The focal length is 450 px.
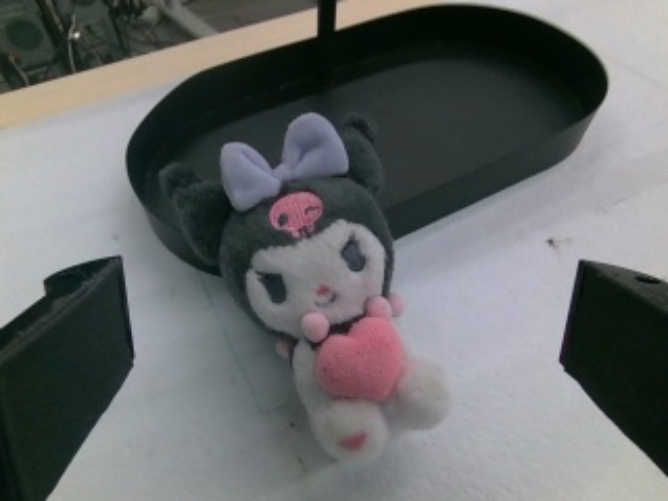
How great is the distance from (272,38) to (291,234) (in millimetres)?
305

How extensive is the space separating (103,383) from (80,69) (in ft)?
5.039

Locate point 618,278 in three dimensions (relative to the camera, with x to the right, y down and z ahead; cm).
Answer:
(5.2, 0.5, 8.6)

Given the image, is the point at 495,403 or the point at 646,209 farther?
the point at 646,209

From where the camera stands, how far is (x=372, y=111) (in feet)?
1.012

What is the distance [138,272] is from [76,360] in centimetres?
17.2

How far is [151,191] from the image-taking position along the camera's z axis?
0.255 meters

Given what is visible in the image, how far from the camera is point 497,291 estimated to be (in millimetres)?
226

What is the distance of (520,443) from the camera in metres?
0.183

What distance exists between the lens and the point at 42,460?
6.0cm

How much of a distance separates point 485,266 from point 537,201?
58 millimetres

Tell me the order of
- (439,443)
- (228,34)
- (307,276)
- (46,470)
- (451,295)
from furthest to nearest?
1. (228,34)
2. (451,295)
3. (439,443)
4. (307,276)
5. (46,470)

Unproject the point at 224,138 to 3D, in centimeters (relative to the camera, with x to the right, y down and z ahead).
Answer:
(-7.1, -7.2, 28.8)

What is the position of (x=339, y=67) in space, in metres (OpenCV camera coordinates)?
(0.003, -0.134, 0.332)

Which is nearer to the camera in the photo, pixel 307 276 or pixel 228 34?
pixel 307 276

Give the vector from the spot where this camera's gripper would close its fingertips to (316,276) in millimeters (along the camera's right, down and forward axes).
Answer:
(-7, 1, 37)

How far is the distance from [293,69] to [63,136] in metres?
0.162

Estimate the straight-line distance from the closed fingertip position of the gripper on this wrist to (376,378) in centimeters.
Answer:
4.6

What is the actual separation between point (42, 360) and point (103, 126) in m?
0.284

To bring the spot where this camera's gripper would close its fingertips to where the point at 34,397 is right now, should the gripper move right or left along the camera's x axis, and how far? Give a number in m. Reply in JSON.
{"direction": "left", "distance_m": 0.041}

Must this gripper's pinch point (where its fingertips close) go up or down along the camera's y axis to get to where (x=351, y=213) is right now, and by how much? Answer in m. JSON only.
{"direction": "up", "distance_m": 0.020}

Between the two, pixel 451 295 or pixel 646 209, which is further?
pixel 646 209

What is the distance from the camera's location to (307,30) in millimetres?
405

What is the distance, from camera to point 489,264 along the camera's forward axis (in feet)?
0.773

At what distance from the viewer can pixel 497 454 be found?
0.593 feet

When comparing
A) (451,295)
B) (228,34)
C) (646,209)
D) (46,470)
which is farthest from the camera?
(228,34)

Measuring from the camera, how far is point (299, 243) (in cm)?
15.2
